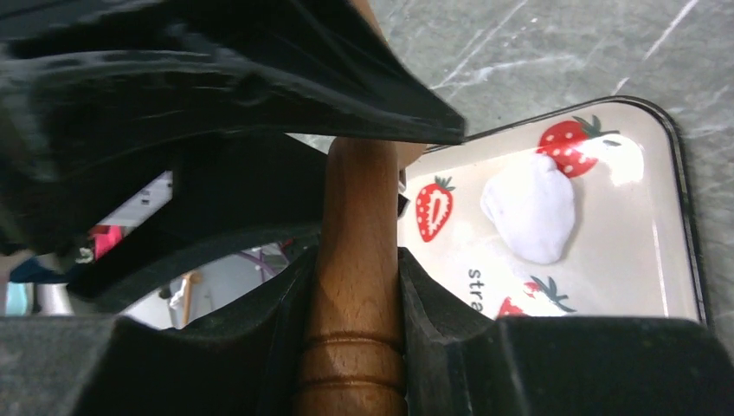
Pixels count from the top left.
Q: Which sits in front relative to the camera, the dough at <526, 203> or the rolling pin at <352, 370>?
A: The rolling pin
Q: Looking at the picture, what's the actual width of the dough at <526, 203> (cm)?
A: 7.0cm
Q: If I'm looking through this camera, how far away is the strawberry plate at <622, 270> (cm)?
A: 26.4cm
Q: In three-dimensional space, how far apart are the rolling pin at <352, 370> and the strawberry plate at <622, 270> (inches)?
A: 9.9in
